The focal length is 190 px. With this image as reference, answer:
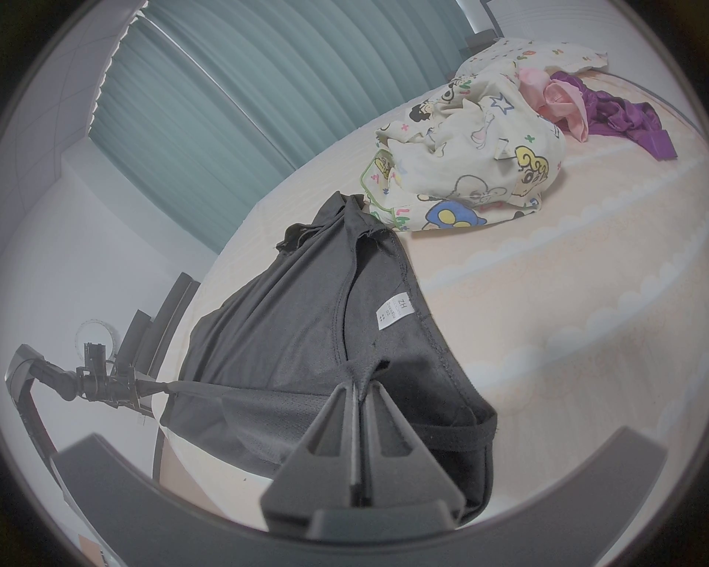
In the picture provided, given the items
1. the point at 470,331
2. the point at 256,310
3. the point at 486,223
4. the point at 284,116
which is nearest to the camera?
the point at 470,331

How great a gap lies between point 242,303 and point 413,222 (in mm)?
321

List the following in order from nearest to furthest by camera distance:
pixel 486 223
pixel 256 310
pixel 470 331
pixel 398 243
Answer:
1. pixel 470 331
2. pixel 486 223
3. pixel 398 243
4. pixel 256 310

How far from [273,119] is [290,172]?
479mm

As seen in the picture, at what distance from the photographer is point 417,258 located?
0.168 meters

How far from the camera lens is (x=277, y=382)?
170mm

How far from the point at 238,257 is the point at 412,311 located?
2.090 ft

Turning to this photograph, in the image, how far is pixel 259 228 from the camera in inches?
25.14

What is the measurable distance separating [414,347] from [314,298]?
12.6cm

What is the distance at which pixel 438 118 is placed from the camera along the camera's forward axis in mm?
160

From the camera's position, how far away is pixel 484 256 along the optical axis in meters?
0.131

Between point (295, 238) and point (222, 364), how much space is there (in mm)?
228

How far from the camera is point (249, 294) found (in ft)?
1.076

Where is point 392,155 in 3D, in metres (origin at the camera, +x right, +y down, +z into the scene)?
(0.040, -0.133, 0.174)

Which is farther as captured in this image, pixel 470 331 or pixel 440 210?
pixel 440 210

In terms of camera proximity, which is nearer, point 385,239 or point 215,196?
point 385,239

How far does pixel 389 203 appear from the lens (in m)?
0.159

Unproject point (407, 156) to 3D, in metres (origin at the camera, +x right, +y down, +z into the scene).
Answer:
(0.046, -0.110, 0.144)

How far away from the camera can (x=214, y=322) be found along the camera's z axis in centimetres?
35.4

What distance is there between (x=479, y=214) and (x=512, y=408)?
141 millimetres

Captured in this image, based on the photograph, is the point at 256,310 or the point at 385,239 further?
the point at 256,310

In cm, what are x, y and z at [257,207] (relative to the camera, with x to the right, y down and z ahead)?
(-67.2, -53.0, 118.5)

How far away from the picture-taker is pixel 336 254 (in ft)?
0.761
